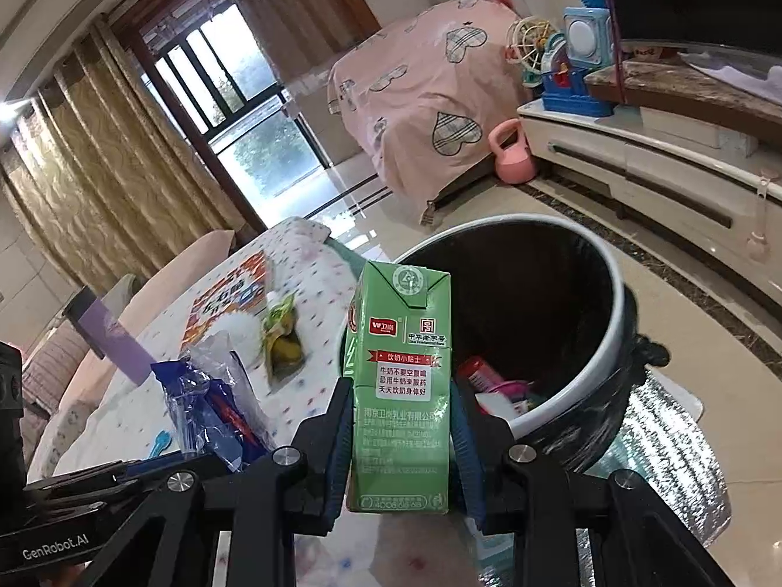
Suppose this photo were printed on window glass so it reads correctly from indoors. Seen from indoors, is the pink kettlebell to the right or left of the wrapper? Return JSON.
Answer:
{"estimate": "right"}
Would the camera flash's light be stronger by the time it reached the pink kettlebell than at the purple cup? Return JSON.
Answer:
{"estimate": "no"}
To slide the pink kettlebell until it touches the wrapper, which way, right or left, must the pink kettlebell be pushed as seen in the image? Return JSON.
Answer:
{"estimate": "left"}
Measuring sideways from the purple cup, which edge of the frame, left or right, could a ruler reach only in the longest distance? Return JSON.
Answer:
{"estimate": "right"}
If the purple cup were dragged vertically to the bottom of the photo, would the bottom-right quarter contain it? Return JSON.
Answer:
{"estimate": "no"}
